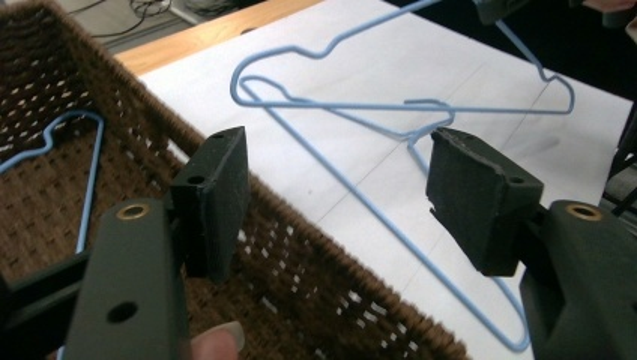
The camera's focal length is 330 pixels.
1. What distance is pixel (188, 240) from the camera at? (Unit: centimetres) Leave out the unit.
8.2
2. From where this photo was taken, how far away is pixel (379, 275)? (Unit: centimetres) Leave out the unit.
26.8
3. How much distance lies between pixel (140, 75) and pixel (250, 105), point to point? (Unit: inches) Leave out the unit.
7.0
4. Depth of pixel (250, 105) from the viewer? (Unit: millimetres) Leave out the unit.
381
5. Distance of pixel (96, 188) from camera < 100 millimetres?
No.
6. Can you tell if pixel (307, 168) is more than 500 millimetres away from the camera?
No.
